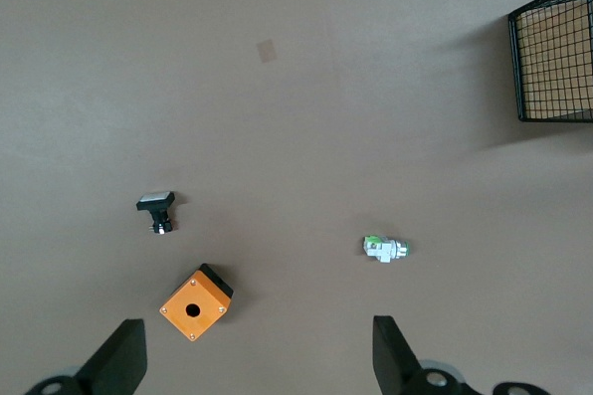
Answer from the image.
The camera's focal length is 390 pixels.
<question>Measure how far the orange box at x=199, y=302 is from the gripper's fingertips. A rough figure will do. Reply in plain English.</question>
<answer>Something like 17 inches.</answer>
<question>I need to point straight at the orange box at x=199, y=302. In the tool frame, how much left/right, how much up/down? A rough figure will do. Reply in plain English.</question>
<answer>Move the gripper 5 inches to the left and 6 inches down.</answer>
